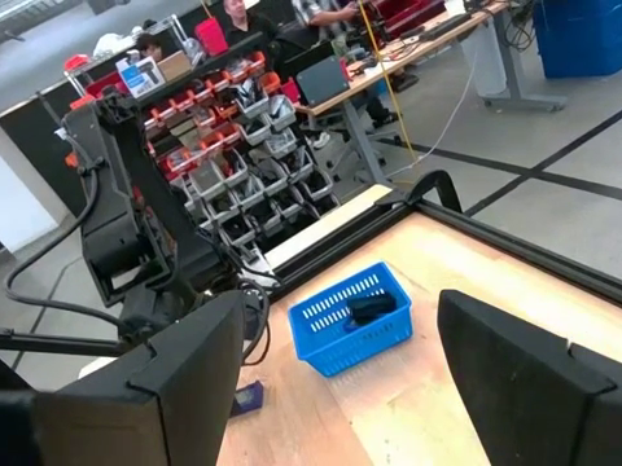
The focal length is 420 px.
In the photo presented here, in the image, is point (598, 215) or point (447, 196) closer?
point (447, 196)

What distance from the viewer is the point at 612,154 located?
2.105 metres

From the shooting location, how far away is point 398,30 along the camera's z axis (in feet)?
9.498

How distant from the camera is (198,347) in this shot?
0.233ft

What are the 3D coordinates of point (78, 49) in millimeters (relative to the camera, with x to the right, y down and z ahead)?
(-2438, -1919, 4290)

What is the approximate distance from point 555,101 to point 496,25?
62.1 cm

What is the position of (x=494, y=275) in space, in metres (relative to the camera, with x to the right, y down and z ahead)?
(0.242, 0.056, 0.559)

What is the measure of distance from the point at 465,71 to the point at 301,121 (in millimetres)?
2472

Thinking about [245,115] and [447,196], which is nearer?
[447,196]

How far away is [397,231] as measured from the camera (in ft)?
2.471

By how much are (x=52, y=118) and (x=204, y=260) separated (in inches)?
167.59

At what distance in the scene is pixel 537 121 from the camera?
273.7 centimetres

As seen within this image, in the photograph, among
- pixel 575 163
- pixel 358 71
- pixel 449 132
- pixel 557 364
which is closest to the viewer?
pixel 557 364

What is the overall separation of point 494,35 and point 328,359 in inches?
117.82

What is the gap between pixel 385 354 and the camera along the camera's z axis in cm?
53.1

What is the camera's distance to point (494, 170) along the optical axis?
8.143 feet

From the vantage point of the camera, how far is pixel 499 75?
303.7cm

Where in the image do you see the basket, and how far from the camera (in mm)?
(351, 317), 597 mm
